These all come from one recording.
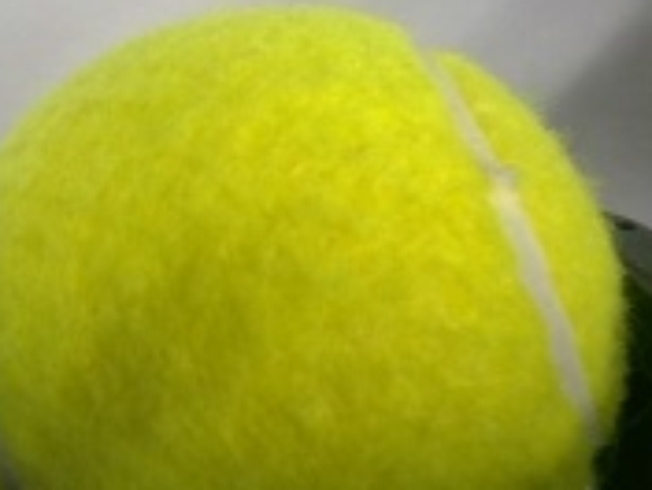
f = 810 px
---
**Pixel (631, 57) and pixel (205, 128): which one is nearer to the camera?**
pixel (205, 128)

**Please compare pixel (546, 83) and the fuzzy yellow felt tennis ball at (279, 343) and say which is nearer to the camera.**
the fuzzy yellow felt tennis ball at (279, 343)

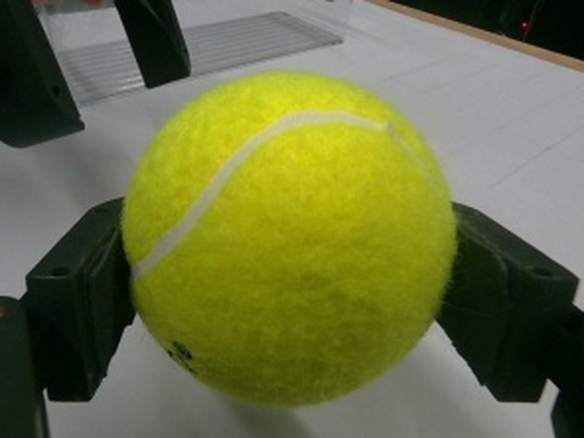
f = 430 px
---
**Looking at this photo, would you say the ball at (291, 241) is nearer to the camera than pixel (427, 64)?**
yes

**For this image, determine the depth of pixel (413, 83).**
330 mm

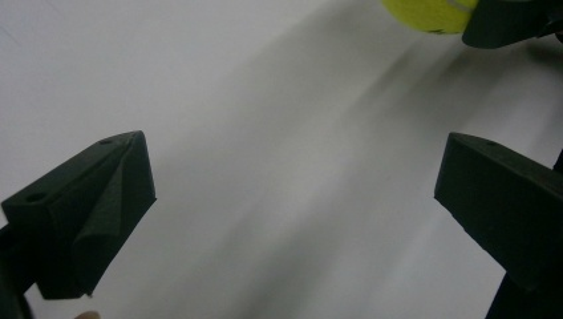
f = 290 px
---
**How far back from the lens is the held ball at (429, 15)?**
108 mm

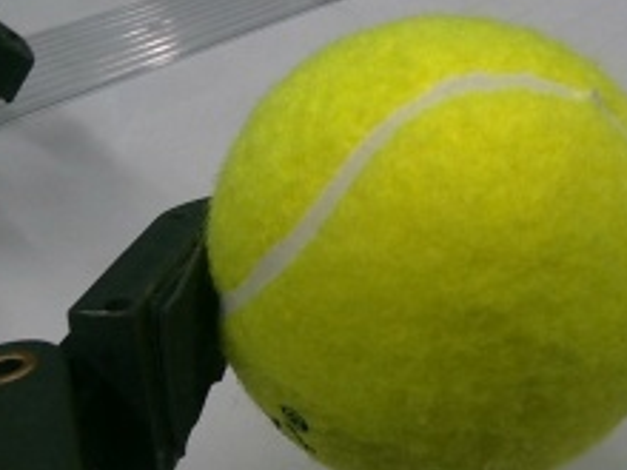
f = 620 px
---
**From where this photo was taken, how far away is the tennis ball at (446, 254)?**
50 mm

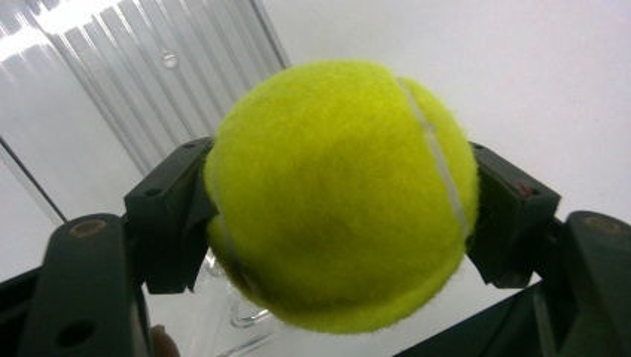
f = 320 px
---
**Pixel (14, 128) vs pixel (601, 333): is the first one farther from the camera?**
yes

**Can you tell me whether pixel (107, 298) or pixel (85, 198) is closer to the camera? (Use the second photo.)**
pixel (107, 298)

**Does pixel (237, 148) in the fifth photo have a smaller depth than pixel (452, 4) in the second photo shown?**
yes

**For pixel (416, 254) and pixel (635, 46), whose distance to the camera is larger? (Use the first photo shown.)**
pixel (635, 46)

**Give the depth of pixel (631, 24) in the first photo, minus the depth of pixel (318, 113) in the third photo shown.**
45 mm

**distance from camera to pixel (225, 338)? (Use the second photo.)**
57 mm

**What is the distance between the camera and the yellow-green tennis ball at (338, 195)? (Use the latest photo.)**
53 mm

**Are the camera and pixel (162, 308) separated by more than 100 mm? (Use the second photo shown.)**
no

